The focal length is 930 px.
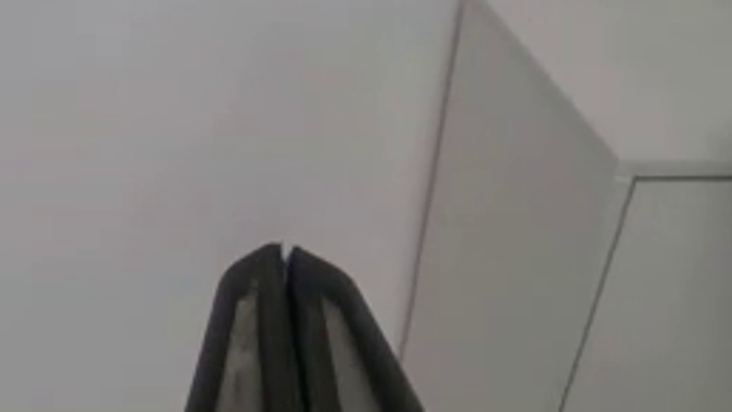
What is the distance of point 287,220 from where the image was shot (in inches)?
28.54

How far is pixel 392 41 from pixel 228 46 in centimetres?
11.3

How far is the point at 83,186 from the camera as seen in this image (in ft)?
2.217

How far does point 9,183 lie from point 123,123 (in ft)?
0.318

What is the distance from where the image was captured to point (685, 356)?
18.70 inches

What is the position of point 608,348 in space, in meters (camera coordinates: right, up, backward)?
(0.114, -0.068, -0.465)

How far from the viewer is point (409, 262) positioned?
2.518 feet

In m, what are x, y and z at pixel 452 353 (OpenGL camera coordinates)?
(0.059, -0.103, -0.663)

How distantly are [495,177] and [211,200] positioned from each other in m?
0.218

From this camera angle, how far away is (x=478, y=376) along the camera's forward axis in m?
0.617

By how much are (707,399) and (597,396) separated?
0.058 m

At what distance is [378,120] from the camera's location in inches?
27.43

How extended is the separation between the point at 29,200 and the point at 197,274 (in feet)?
0.470

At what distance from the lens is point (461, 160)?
66.4 cm

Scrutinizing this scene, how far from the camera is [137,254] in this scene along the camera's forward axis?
0.716m

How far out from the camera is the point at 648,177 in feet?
1.414

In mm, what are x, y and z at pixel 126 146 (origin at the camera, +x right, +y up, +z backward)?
(-173, 44, -667)

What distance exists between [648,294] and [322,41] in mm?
301
